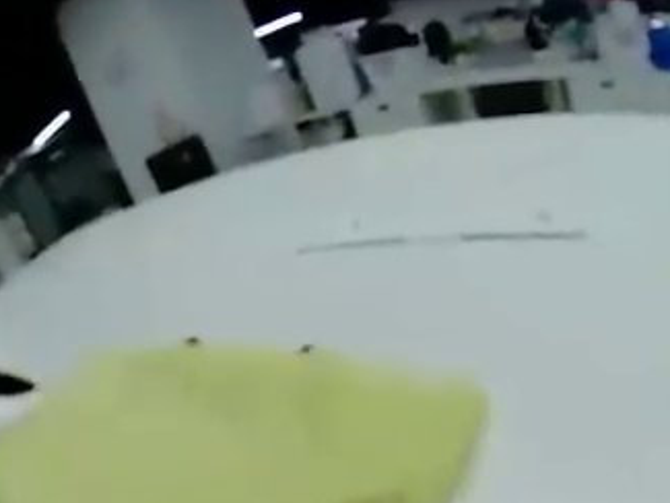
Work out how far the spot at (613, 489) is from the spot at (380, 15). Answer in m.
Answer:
5.868
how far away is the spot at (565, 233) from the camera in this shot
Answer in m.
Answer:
0.346
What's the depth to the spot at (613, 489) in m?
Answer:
0.134
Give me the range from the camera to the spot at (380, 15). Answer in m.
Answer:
5.021
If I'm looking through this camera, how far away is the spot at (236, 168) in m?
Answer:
2.882
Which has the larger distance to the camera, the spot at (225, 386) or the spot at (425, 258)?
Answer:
spot at (425, 258)
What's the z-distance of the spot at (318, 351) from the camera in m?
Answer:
0.287
